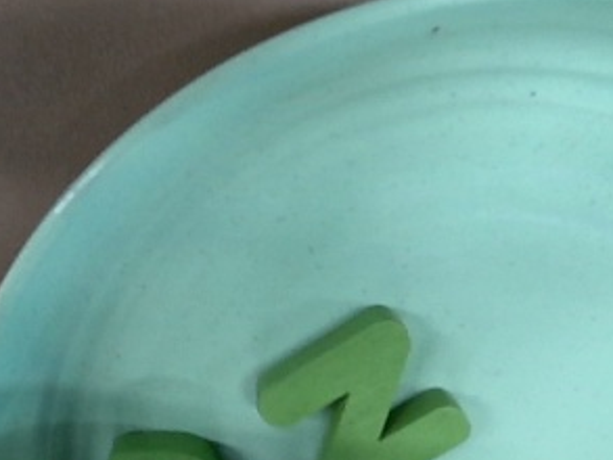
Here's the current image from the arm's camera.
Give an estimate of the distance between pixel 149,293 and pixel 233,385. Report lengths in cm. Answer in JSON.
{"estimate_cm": 2.4}
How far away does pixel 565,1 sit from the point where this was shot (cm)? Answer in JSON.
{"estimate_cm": 12.5}
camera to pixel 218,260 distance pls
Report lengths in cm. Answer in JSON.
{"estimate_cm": 14.5}
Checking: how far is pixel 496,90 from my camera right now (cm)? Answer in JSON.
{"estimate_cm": 13.7}
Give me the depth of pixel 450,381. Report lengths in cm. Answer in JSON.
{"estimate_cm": 15.4}
